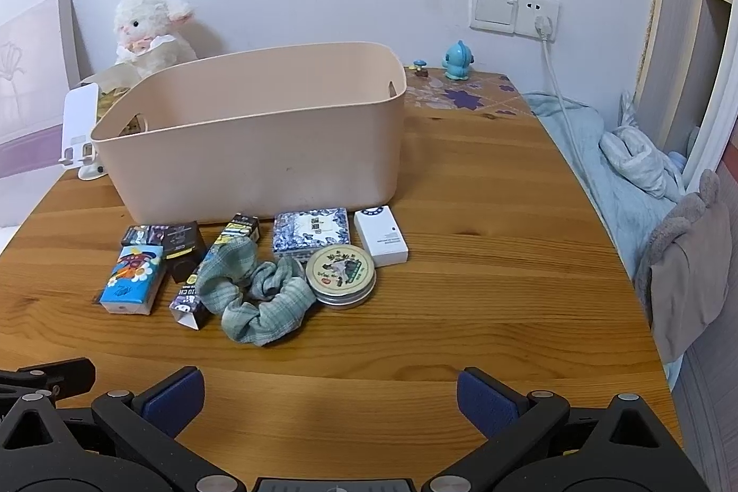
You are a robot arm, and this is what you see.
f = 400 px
Cropping away the upper part of the picture bit by bit, which of the scrunchie or the blue figurine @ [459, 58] is the last to remain?
a) the blue figurine
b) the scrunchie

b

Which way would a fan aimed from the plush lamb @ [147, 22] at the blue figurine push the air, right or left as seen by the camera?
a) right
b) left

a

If the blue figurine slides left in the image, does the sideways gap between it and the scrunchie get smaller?
a) no
b) yes

b

With fake shallow focus locked on the nearest part of the scene, which of the scrunchie or the blue figurine would look crisper?
a) the blue figurine
b) the scrunchie

b

